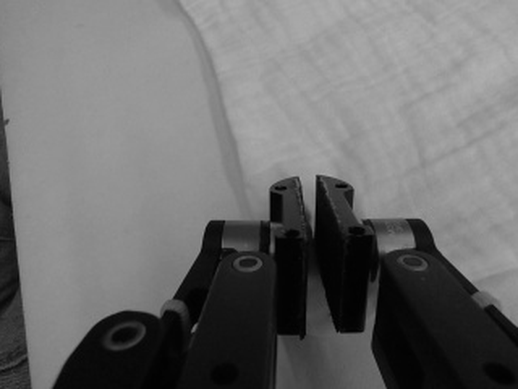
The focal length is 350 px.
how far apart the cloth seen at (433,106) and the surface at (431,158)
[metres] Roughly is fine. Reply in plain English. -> The 3D distance between the cloth seen at (433,106) and the surface at (431,158) comes to 0.02 meters.
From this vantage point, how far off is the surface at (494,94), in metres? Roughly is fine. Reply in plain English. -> The surface at (494,94) lies at roughly 0.12 meters from the camera.
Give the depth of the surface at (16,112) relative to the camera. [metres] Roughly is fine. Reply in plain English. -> The surface at (16,112) appears at a camera distance of 0.16 meters.
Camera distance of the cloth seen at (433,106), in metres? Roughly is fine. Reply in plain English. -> The cloth seen at (433,106) is at a depth of 0.13 meters.
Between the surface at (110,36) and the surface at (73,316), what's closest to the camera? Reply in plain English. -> In the depth comparison of the surface at (110,36) and the surface at (73,316), the closer one is the surface at (73,316).
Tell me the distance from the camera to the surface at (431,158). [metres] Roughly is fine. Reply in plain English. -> The surface at (431,158) has a depth from the camera of 0.12 meters.
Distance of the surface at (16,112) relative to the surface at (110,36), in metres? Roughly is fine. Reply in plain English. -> From the surface at (110,36) to the surface at (16,112) it is 0.06 meters.
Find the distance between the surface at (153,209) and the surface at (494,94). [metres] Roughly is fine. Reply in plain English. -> The surface at (153,209) and the surface at (494,94) are 0.13 meters apart.
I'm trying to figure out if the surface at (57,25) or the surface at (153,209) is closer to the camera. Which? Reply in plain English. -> In the comparison between the surface at (57,25) and the surface at (153,209), the closer to the camera is the surface at (153,209).
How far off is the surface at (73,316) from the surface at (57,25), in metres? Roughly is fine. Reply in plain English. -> Measured in 3D, the distance from the surface at (57,25) to the surface at (73,316) is 0.15 meters.
